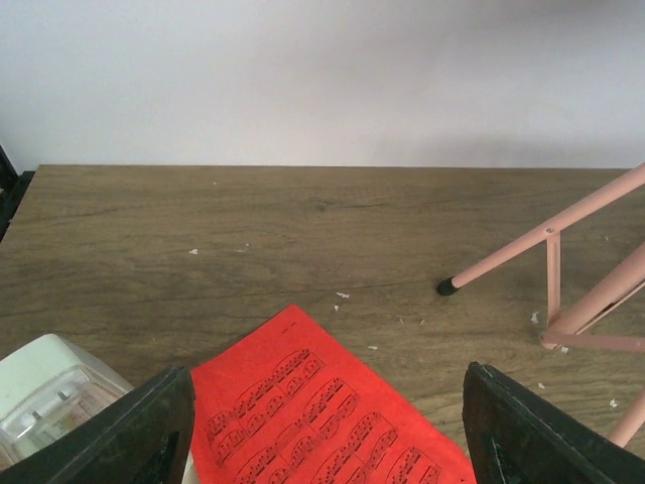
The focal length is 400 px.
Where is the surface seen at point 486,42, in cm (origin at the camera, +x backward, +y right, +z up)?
(-50.6, 20.7, 26.2)

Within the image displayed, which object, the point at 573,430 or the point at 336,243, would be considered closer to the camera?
the point at 573,430

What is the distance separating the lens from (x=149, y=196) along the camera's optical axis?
1.718ft

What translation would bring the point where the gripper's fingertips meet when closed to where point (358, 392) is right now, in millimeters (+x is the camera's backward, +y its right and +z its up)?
(-289, 30, -109)

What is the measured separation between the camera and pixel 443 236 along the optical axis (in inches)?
21.45

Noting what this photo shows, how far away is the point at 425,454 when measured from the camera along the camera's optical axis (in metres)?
0.355

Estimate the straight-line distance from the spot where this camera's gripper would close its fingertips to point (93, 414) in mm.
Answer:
149

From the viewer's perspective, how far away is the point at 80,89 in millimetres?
473

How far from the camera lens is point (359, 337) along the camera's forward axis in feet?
1.397

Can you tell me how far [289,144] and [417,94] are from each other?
0.193 metres

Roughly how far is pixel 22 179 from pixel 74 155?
0.076 m

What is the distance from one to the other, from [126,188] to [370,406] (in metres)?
0.415

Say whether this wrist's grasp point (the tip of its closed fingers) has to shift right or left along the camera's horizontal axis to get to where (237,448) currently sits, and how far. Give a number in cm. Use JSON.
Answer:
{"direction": "left", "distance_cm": 7.6}

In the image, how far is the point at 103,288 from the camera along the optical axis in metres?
0.423

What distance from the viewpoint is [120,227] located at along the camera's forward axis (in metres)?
0.482

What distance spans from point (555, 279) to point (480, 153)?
12.20 inches

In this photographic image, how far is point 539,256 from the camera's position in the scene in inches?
21.37

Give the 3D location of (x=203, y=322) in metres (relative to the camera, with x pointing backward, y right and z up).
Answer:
(-0.413, -0.129, -0.080)

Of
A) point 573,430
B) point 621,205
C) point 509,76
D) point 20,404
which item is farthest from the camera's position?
point 621,205

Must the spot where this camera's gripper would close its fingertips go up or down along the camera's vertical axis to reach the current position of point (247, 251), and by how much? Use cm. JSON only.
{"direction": "up", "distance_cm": 2.7}

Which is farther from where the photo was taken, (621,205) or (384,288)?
(621,205)

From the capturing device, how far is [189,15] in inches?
16.98

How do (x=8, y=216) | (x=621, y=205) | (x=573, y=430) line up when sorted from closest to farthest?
(x=573, y=430) < (x=8, y=216) < (x=621, y=205)

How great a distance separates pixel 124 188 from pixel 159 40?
193mm

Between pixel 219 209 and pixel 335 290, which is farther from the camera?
pixel 219 209

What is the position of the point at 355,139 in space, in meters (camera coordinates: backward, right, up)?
(-0.588, 0.043, 0.157)

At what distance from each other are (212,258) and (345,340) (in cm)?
18.4
